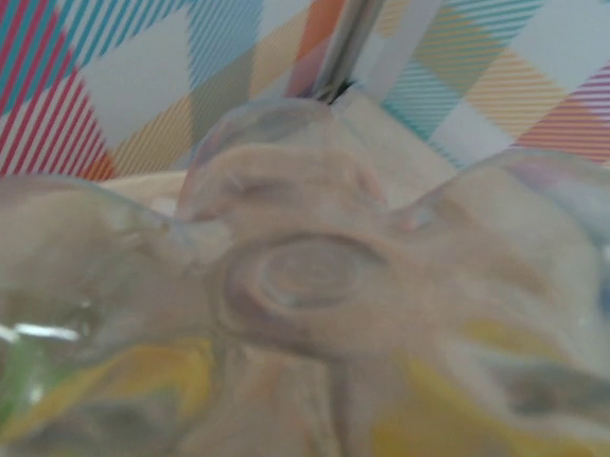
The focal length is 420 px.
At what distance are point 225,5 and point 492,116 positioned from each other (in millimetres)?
376

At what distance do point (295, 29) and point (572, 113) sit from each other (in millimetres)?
325

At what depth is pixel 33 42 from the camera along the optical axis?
0.200m

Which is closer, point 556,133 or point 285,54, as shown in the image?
point 285,54

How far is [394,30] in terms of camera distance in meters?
0.539

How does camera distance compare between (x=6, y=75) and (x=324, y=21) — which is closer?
(x=6, y=75)

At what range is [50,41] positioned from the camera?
20.8cm

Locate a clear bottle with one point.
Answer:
(303,283)

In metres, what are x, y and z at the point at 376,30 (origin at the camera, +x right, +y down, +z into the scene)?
(0.094, -0.264, 0.555)

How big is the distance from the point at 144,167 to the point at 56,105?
0.138m

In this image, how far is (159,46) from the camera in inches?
11.02

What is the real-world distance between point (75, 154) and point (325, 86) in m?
0.429

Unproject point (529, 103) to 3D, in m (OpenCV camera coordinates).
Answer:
(0.266, -0.148, 0.495)

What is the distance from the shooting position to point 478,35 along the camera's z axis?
0.478 metres

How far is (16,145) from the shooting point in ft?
0.769

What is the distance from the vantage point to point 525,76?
0.478 m

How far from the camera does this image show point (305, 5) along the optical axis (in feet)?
1.386

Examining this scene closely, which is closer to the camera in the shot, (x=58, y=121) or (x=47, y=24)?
(x=47, y=24)
